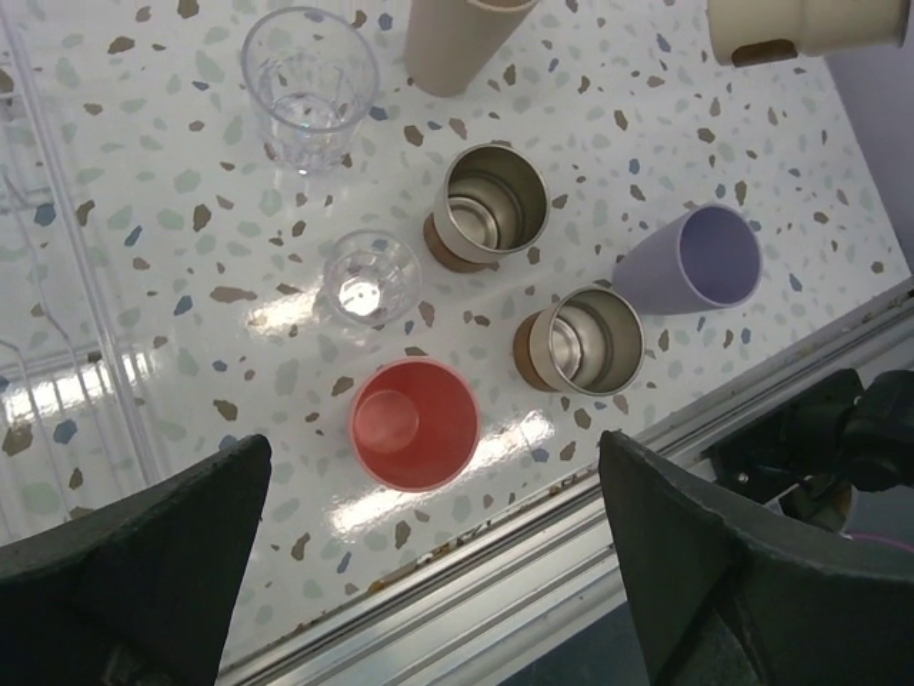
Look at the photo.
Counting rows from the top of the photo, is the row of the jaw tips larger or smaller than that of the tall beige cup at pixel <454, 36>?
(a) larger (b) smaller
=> (a)
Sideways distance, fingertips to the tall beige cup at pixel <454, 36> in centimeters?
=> right 0.3 centimetres
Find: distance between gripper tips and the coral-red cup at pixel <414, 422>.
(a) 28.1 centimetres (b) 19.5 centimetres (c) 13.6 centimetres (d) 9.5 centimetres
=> (a)
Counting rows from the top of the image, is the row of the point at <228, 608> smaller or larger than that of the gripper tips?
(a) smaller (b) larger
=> (b)
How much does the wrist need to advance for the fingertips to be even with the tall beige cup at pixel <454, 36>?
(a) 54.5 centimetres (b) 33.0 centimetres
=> (b)
